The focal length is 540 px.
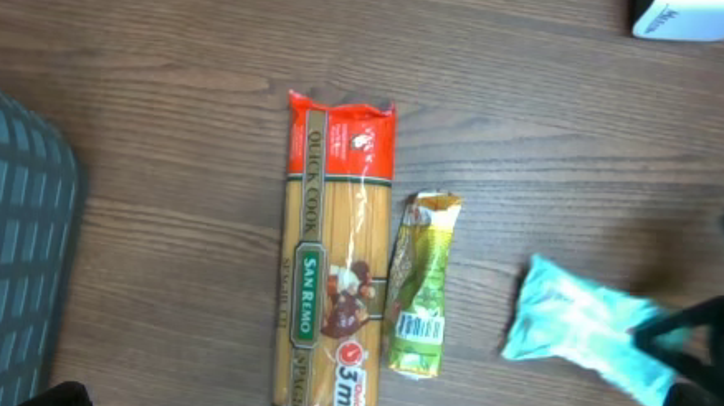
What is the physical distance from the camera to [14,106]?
1.121 ft

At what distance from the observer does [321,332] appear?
399 mm

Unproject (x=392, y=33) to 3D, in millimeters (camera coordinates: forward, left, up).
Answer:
(458, -26, 142)

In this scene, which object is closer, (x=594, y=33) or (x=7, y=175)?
(x=7, y=175)

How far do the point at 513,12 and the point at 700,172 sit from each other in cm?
20.9

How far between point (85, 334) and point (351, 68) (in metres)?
0.309

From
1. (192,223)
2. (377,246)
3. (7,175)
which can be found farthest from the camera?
(192,223)

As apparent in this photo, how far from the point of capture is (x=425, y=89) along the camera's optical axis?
17.85 inches

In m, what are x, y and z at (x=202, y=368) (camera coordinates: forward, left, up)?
(0.432, 0.130, -0.135)

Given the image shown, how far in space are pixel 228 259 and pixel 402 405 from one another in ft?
0.607

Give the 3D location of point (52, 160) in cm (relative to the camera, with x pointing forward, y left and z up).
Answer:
(37.6, 21.6, 2.9)

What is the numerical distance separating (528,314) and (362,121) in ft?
0.669

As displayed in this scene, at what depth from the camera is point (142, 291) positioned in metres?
0.437

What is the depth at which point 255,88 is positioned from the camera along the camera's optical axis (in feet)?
1.484

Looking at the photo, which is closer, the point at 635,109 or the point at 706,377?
the point at 706,377

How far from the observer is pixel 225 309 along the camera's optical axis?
0.436m

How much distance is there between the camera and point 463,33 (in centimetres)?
45.8

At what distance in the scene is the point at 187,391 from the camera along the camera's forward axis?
430mm

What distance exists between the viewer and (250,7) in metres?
0.459

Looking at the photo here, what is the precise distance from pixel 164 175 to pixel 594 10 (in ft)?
1.275

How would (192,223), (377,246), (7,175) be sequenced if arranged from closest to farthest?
(7,175)
(377,246)
(192,223)

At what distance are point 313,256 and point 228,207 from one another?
8.9 centimetres

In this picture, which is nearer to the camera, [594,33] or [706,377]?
[706,377]
